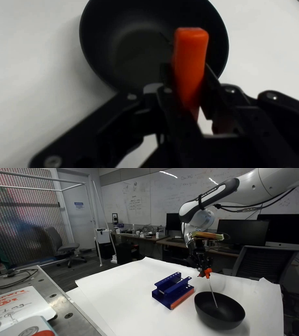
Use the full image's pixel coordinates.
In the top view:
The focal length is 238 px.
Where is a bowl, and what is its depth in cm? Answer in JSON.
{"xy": [133, 52], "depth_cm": 35.2}
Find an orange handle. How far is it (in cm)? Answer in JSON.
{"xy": [190, 52], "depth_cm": 13.8}
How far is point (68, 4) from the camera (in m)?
0.399
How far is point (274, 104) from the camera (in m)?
0.116
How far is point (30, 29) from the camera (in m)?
0.360
